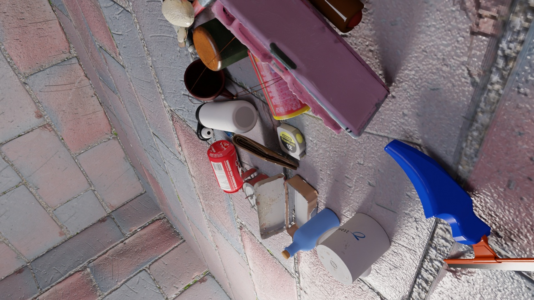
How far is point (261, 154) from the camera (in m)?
0.779
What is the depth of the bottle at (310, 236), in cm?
75.7
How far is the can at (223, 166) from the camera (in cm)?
104.0
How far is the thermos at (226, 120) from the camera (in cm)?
88.3
